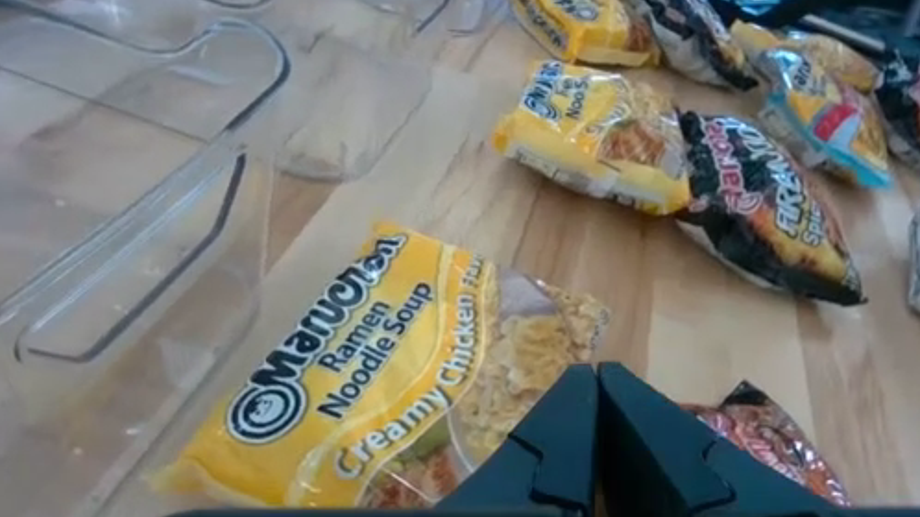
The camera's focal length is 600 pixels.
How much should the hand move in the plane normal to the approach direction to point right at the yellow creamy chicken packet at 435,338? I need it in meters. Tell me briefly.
The gripper should go 0.048 meters left and 0.037 meters down.

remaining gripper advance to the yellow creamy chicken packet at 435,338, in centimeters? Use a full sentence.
Measured along the approach axis, the fingertips are short of the yellow creamy chicken packet at 435,338 by 10.3 centimeters.

